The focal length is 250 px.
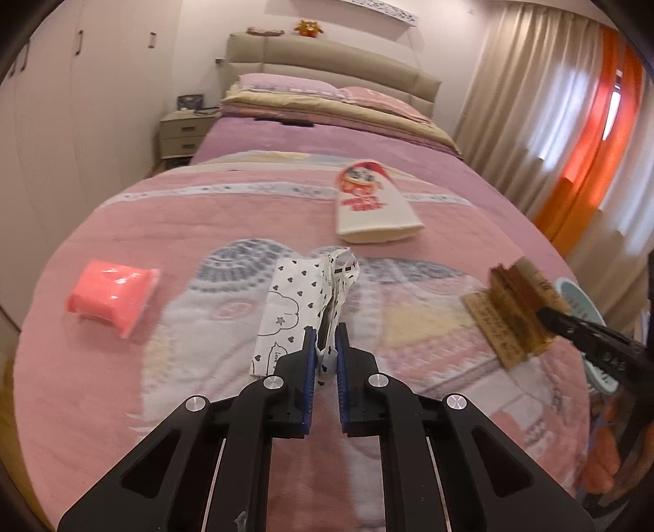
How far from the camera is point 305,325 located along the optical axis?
5.80 inches

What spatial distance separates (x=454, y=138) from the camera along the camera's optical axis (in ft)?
7.533

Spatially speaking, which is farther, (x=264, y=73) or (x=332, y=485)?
(x=264, y=73)

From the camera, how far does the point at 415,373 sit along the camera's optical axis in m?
0.146

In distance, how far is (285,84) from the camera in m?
1.257

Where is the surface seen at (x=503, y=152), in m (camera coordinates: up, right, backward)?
(1.067, 1.594, -1.677)

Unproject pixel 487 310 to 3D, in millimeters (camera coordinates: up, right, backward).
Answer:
(-36, 146, -194)

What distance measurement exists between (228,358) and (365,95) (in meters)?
1.817

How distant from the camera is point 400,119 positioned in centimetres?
147.1

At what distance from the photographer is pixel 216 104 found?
1.690m

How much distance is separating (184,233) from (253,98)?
1.399 metres

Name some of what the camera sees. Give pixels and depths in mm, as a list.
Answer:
- pink plastic packet (112, 297): 109 mm
- nightstand (181, 135): 1516 mm

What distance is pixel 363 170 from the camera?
0.724 ft

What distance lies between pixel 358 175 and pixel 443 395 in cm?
19.3

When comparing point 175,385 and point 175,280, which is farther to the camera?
point 175,280

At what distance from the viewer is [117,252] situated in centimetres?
15.0

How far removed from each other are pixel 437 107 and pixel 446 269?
8.892 ft

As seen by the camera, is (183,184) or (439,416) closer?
(439,416)
